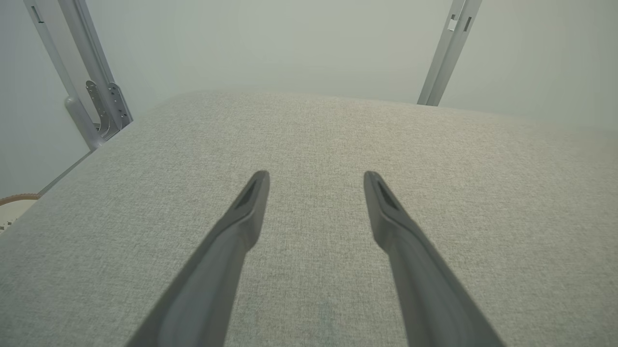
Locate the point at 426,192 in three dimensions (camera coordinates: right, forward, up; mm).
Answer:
(118, 241, -30)

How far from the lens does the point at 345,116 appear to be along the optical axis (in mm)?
367

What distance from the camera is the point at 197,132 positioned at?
310 mm

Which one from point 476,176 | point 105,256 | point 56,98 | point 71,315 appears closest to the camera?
point 71,315

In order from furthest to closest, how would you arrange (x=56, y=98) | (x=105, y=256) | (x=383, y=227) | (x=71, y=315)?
1. (x=56, y=98)
2. (x=105, y=256)
3. (x=71, y=315)
4. (x=383, y=227)

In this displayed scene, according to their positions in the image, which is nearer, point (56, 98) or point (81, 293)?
point (81, 293)

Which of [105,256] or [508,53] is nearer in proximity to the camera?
[105,256]

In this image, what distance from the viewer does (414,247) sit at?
0.068 m

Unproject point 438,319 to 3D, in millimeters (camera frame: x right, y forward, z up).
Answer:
(29, 53, -36)

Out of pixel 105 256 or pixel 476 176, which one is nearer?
pixel 105 256

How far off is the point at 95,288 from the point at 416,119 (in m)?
0.421

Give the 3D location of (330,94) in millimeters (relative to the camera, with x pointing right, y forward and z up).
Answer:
(59, 743, 215)

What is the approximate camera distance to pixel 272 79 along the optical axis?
2.370 feet

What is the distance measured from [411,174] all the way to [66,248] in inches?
12.77

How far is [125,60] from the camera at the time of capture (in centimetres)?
70.7

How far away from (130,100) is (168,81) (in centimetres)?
18.0

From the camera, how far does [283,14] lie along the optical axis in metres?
0.617

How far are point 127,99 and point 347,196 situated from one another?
2.981 ft

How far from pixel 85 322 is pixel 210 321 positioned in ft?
0.524

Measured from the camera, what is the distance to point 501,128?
380mm

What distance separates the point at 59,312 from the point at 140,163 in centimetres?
15.5

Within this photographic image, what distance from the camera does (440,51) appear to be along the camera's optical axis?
65.8cm

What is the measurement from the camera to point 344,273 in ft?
0.572
